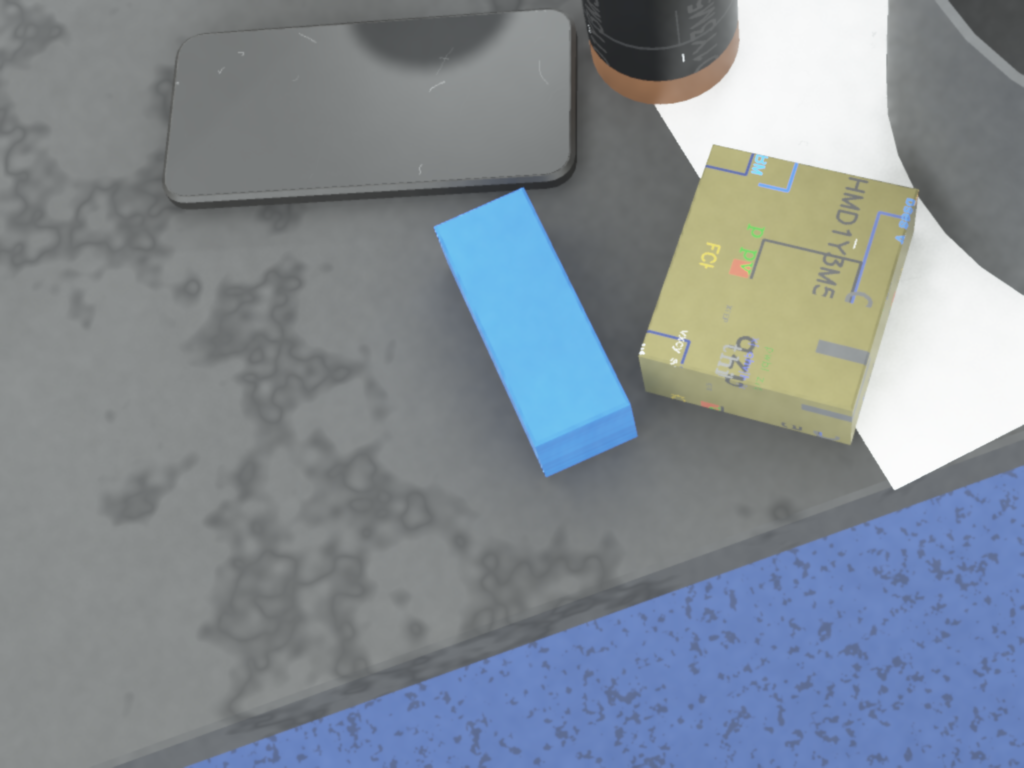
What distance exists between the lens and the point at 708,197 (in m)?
0.58

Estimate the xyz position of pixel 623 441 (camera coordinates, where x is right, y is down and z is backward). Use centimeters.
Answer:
(3.6, 1.9, -58.3)

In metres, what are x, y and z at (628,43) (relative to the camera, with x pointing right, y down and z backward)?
(0.039, -0.114, -0.603)

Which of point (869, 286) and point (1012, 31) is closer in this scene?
point (869, 286)

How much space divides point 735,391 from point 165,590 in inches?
7.72

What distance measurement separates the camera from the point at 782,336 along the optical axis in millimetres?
559

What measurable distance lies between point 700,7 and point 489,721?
2.926 feet

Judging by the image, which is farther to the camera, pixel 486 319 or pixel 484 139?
pixel 484 139

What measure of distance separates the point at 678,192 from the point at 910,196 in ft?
0.28

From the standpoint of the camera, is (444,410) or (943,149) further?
(444,410)

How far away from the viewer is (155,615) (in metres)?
0.58

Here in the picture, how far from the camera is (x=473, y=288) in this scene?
58.3 cm

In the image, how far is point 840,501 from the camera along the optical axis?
56.7 centimetres

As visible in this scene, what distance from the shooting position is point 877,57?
0.63m

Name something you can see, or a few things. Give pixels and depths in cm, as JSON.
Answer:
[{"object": "phone", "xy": [373, 110], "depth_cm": 64.1}, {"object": "block", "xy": [536, 332], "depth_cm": 57.3}]

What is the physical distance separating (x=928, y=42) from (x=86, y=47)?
12.83 inches

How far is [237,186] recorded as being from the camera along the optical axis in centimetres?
63.7

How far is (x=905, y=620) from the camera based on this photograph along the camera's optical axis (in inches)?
54.03
